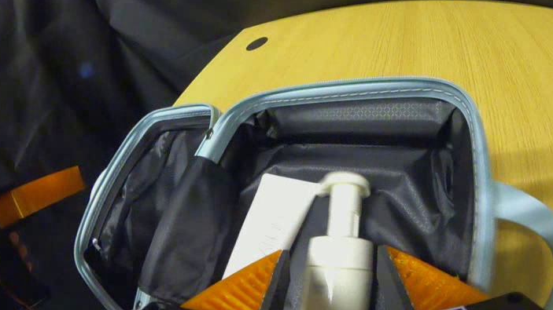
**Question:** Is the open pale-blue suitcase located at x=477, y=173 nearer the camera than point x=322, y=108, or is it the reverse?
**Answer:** The open pale-blue suitcase located at x=477, y=173.

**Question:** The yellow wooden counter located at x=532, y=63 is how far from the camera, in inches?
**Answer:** 6.7 inches.

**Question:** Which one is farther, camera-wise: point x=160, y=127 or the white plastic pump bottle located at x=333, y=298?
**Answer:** Point x=160, y=127.

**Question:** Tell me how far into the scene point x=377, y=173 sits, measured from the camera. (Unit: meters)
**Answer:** 0.194 meters.

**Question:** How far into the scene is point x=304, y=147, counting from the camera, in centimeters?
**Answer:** 24.2 centimeters.

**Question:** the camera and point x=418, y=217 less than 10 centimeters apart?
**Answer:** No.

